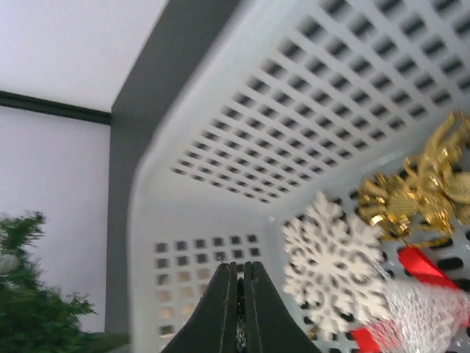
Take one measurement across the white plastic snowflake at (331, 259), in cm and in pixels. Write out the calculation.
Real span: about 7.9 cm
Opposite edges: (325, 197), (339, 331)
Span in pixels = sqrt((339 - 325)^2 + (331 - 197)^2) = 135 px
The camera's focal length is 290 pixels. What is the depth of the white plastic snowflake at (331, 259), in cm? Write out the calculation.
Depth = focal length * real span / span in pixels = 290 * 7.9 / 135 = 17.0 cm
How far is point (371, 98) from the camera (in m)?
0.13
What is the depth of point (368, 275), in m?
0.15
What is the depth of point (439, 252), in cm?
13.2
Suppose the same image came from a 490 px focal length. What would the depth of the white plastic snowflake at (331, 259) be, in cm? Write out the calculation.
Depth = focal length * real span / span in pixels = 490 * 7.9 / 135 = 28.7 cm
